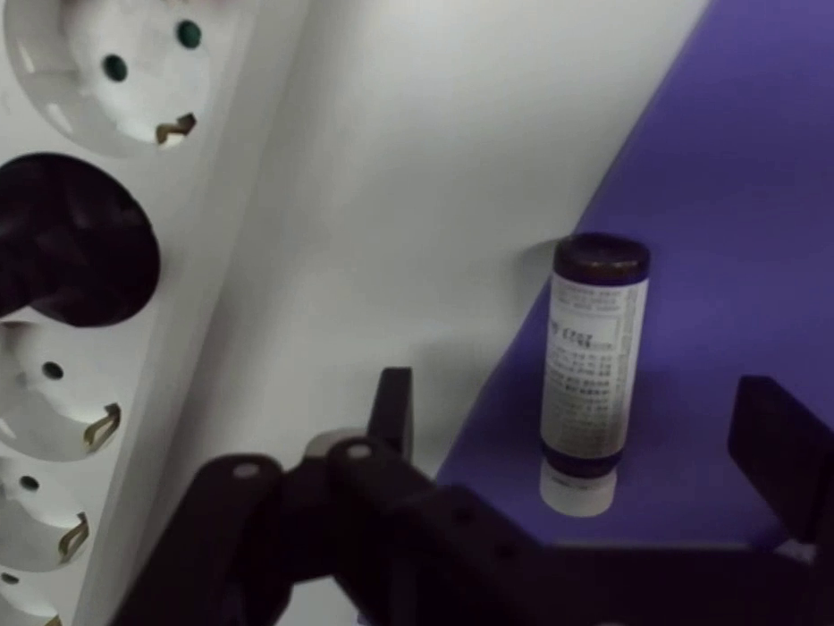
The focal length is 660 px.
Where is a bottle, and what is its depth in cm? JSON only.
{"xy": [592, 366], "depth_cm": 16.7}
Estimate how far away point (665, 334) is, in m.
0.19
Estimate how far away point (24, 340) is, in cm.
17.5
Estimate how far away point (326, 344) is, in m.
0.20
